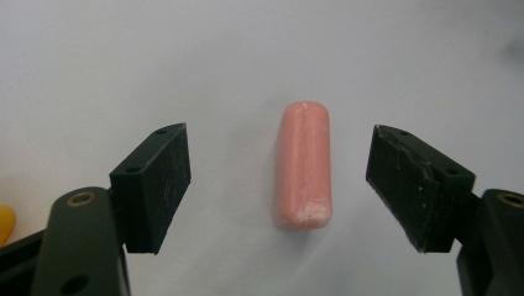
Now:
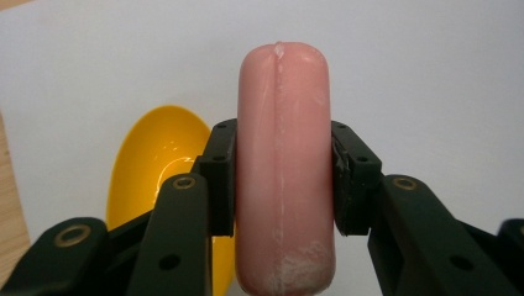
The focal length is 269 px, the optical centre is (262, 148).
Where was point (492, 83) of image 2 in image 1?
[314, 48]
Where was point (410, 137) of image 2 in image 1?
[232, 126]
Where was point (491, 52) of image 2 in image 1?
[310, 17]
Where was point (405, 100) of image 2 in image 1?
[224, 87]
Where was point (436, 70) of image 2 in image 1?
[256, 48]
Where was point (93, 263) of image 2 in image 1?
on the gripper
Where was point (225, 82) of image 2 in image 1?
[18, 117]
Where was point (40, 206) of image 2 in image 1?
out of view
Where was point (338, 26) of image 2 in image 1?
[146, 27]
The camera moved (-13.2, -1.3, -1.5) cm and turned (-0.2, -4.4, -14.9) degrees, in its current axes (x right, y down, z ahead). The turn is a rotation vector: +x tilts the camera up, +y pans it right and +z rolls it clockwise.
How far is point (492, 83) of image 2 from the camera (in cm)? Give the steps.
Same point in image 1: (314, 48)
Lens distortion: small
With the camera's turn undone = (314, 48) rotated by (0.2, 4.4, 14.9) degrees = (361, 65)
Shift in x = 361 - 492 = -131 px
Pixels from centre = 361 - 262 = 99 px
Depth = (focal length * move right - pixels from centre * move ahead) / shift = (269 * (-13.2) - 99 * (-1.5)) / (-131) = (-3550.8 - (-148.5)) / (-131) = -3402.3 / (-131) = 26.0 cm
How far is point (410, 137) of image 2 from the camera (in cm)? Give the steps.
Same point in image 1: (232, 126)
Lens distortion: small
With the camera's turn undone = (232, 126) rotated by (0.2, 4.4, 14.9) degrees = (259, 121)
Shift in x = 259 - 410 = -151 px
Pixels from centre = 259 - 262 = -3 px
Depth = (focal length * move right - pixels from centre * move ahead) / shift = (269 * (-13.2) - (-3) * (-1.5)) / (-151) = (-3550.8 - 4.5) / (-151) = -3555.3 / (-151) = 23.5 cm
